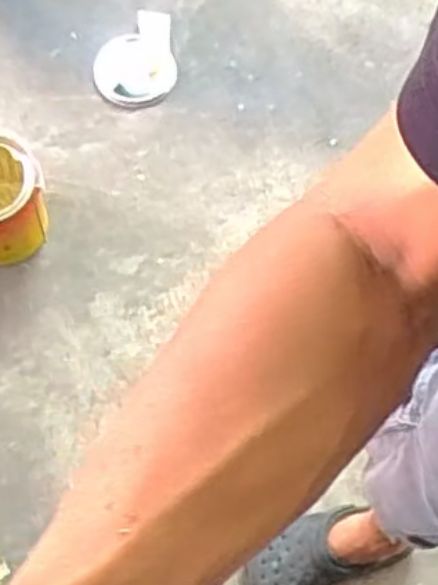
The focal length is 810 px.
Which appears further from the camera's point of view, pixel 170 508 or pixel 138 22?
pixel 138 22

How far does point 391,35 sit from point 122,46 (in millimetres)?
524

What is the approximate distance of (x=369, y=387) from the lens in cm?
29.7

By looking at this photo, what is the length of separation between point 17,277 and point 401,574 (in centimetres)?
76.3

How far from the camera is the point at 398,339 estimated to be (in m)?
0.300

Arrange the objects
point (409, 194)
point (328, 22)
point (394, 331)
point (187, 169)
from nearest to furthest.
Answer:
point (409, 194)
point (394, 331)
point (187, 169)
point (328, 22)

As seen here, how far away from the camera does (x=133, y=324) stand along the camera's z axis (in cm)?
134.4

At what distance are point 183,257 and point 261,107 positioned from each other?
34.0cm

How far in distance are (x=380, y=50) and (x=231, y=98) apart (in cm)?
31.1

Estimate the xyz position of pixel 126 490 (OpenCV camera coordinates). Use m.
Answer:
(-0.030, 0.064, 0.258)

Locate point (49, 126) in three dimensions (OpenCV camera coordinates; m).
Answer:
(-0.305, -0.296, 1.455)

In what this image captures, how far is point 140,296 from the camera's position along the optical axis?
137.3cm

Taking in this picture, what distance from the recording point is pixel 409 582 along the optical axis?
121.4 centimetres

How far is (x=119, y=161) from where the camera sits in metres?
1.450

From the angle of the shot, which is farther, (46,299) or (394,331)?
(46,299)

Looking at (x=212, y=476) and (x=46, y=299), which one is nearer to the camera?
(x=212, y=476)

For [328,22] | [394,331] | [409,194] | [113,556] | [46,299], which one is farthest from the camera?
[328,22]

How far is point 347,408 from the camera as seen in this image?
0.290m

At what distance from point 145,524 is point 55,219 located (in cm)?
117.8

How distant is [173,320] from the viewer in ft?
4.490

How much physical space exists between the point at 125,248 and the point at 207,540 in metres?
1.151

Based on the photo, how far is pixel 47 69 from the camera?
4.979ft

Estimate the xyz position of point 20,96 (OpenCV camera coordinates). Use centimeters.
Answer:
(-36.2, -35.6, 147.5)
